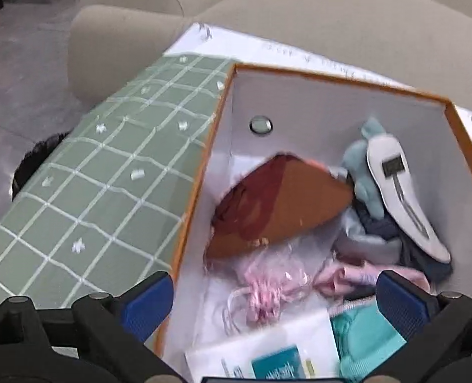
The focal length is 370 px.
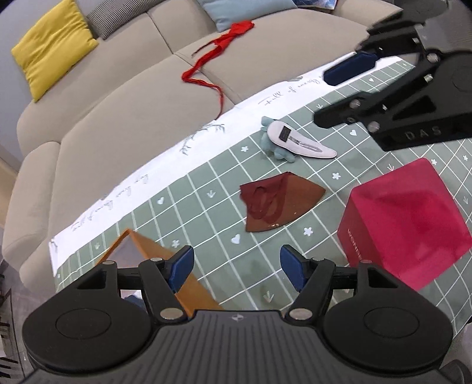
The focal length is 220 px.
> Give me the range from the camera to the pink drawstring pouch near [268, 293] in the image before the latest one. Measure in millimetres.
From the lens, the pink drawstring pouch near [268, 293] in the image before the latest one is about 251 mm away.
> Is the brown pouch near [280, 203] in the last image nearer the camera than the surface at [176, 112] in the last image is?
Yes.
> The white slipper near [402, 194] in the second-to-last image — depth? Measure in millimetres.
Along the camera's viewing axis, the white slipper near [402, 194] in the second-to-last image is 286 mm out.
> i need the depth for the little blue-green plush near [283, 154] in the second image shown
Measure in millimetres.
By my estimate, the little blue-green plush near [283, 154] in the second image shown is 361 mm from the camera.
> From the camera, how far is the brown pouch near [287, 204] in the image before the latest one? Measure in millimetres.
In camera coordinates, the brown pouch near [287, 204] in the image before the latest one has a depth of 272 mm.
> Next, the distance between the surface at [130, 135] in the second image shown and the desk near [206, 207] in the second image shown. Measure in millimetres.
The 3D distance between the surface at [130, 135] in the second image shown and the desk near [206, 207] in the second image shown comes to 375 mm.
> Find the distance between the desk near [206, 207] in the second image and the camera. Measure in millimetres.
The desk near [206, 207] in the second image lies at roughly 373 mm from the camera.
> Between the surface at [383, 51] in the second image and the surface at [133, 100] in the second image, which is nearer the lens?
Of the surface at [133, 100] in the second image and the surface at [383, 51] in the second image, the lower depth value goes to the surface at [383, 51] in the second image.
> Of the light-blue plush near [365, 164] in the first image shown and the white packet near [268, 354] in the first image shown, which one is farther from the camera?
Between the white packet near [268, 354] in the first image shown and the light-blue plush near [365, 164] in the first image shown, the object deeper in the scene is the light-blue plush.
